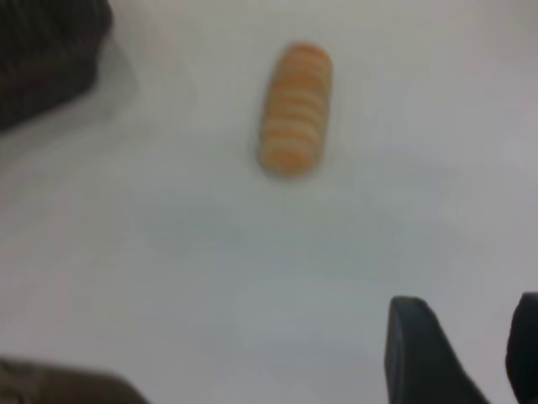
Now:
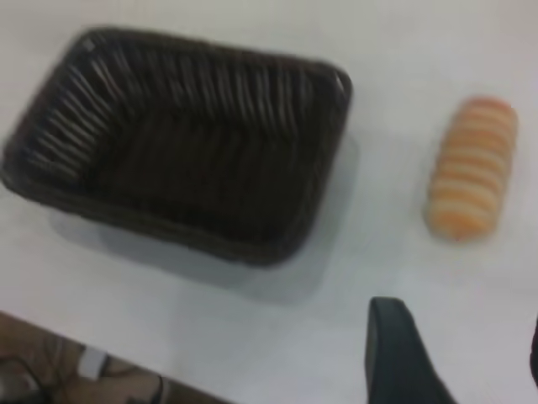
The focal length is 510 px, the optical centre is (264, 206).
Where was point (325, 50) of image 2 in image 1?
[151, 7]
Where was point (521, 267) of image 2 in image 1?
[345, 193]
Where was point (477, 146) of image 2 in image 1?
[299, 87]
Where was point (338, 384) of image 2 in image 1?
[190, 322]
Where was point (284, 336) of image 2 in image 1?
[132, 287]
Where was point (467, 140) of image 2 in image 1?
[290, 83]
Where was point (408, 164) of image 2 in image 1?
[242, 111]
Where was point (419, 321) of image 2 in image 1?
[261, 252]
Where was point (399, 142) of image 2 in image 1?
[231, 92]
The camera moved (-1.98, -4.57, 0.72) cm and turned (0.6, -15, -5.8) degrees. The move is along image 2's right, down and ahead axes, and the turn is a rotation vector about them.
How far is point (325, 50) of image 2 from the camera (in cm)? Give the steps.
Match in image 1: (151, 7)
Lens distortion: small
Corrected for the turn = (151, 7) rotated by (-0.6, 15, 5.8) degrees = (306, 13)
Parallax in y = 13 - 50 = -37 px
Pixels from centre = 13 - 206 = -193 px
Depth = (focal length * move down - pixels from centre * move ahead) / parallax = (510 * (-4.57) - (-193) * 0.72) / (-37) = (-2330.7 - (-138.96)) / (-37) = -2191.74 / (-37) = 59.2 cm
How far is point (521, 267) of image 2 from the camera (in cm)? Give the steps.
Match in image 1: (345, 193)
Lens distortion: small
Corrected for the turn = (345, 193) rotated by (-0.6, 15, 5.8) degrees = (492, 214)
Parallax in y = 214 - 267 = -53 px
Pixels from centre = 214 - 206 = 8 px
Depth = (focal length * move down - pixels from centre * move ahead) / parallax = (510 * (-4.57) - 8 * 0.72) / (-53) = (-2330.7 - 5.76) / (-53) = -2336.46 / (-53) = 44.1 cm
